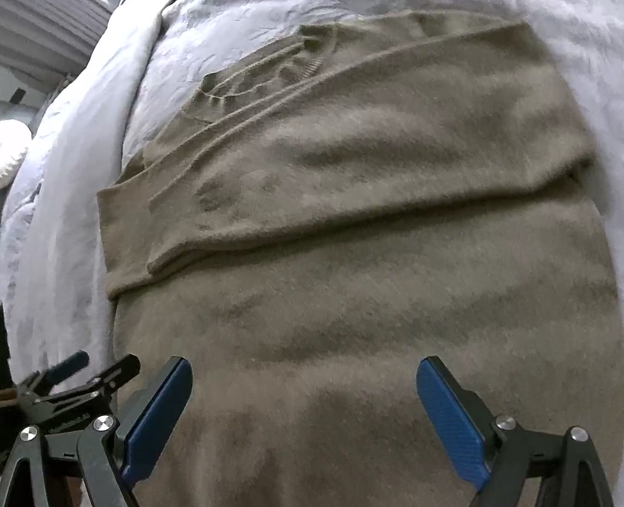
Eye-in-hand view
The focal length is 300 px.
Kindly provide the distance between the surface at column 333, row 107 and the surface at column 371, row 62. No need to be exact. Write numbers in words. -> five centimetres
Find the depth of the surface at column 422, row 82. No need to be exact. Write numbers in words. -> seventeen centimetres
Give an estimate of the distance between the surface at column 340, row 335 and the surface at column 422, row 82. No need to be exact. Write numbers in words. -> seventeen centimetres
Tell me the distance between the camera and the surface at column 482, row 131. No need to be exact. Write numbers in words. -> fourteen centimetres
